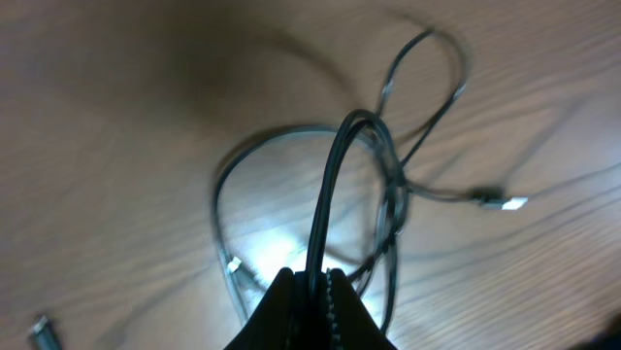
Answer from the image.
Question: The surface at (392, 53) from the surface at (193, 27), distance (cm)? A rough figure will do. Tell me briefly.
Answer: ~13 centimeters

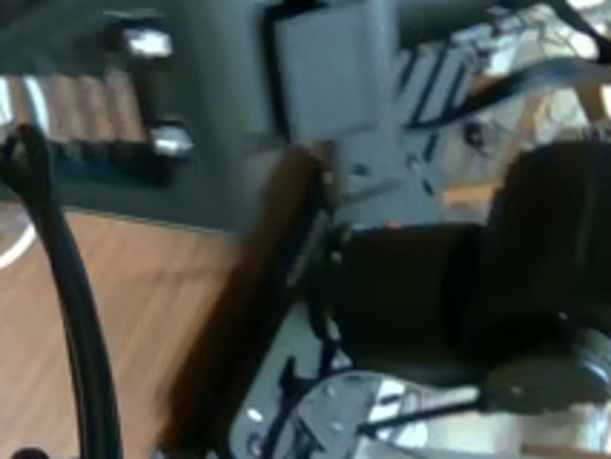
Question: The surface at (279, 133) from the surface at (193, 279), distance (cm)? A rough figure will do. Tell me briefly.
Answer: ~22 centimeters

